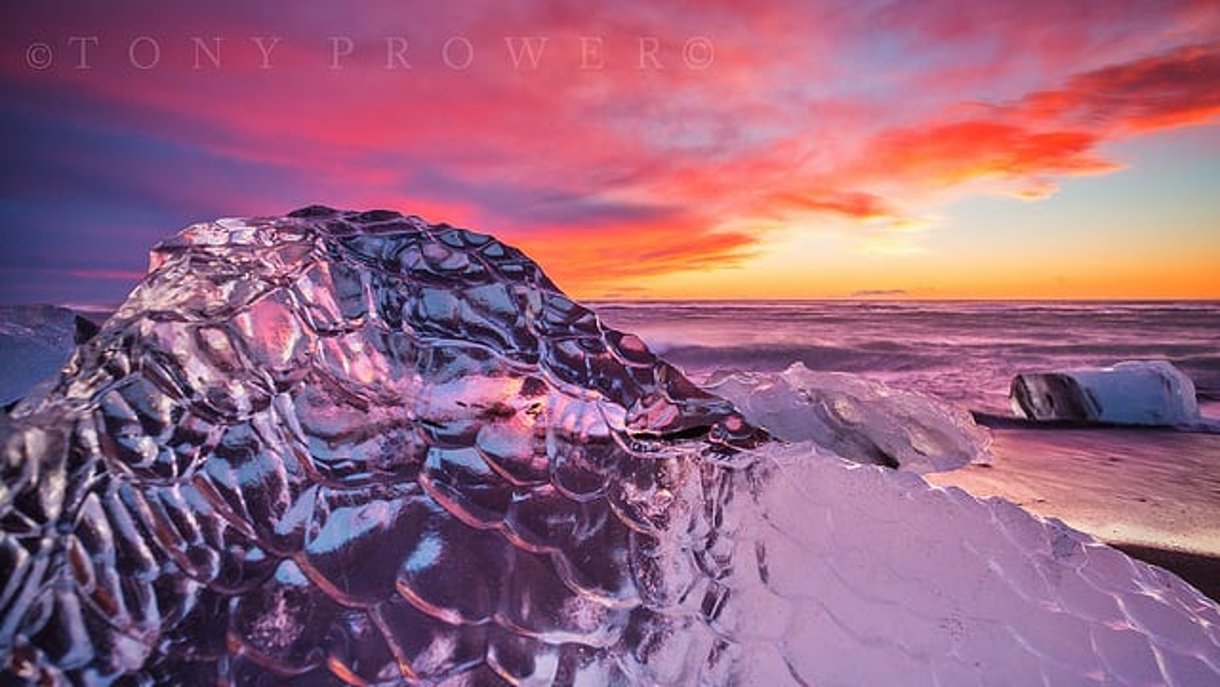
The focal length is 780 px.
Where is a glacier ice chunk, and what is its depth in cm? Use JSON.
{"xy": [858, 418], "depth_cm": 253.1}
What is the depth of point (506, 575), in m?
1.087
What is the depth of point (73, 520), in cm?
100.0
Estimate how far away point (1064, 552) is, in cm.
118.5
